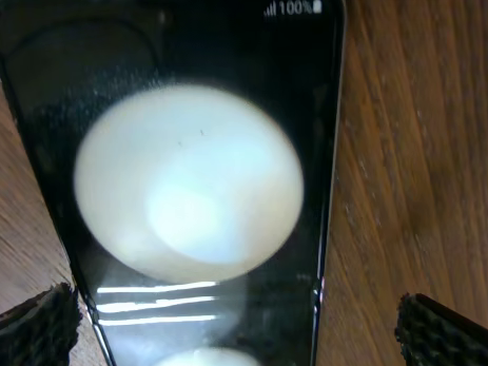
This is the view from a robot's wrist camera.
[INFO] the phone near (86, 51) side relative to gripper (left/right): Left
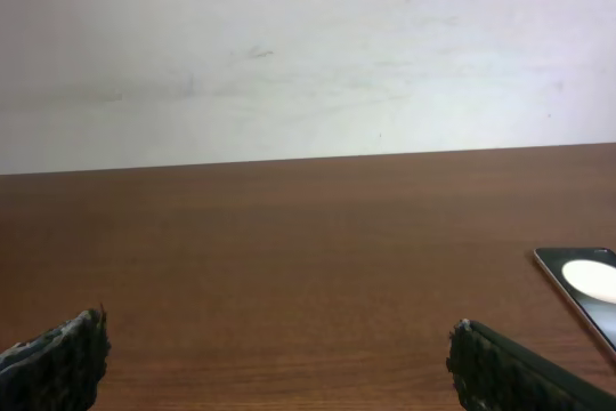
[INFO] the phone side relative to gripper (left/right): Right
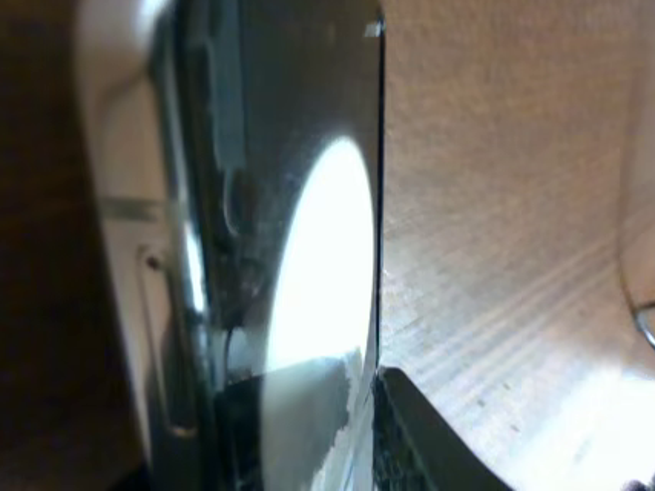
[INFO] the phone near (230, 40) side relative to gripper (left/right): Left
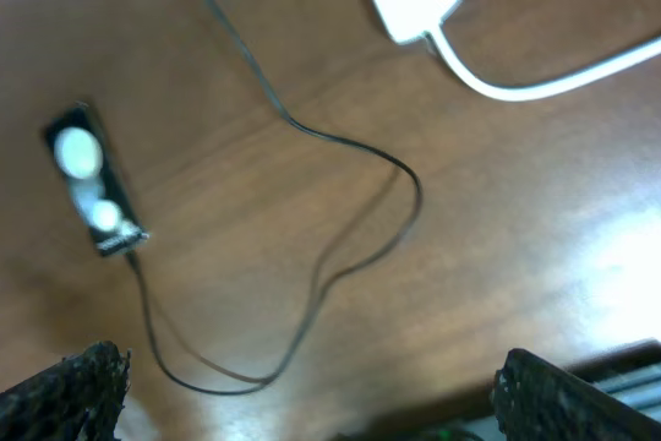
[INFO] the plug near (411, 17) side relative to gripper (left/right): Right
